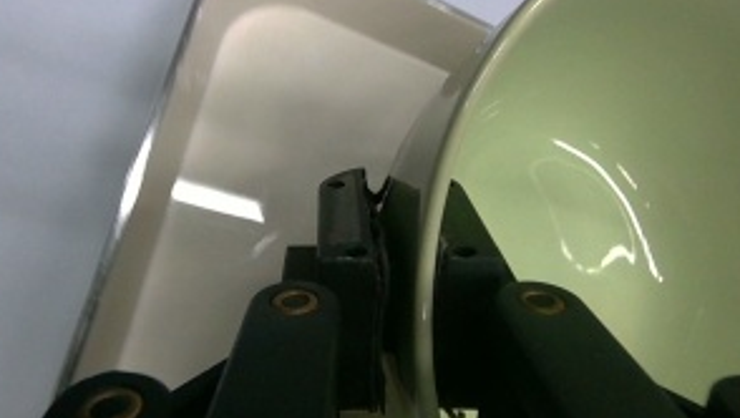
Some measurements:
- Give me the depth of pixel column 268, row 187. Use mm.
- 136 mm
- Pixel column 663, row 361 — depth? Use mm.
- 173 mm
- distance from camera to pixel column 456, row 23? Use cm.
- 16 cm
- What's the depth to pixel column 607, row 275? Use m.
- 0.17 m
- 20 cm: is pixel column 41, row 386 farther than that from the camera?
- no
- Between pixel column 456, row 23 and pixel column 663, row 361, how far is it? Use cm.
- 12 cm
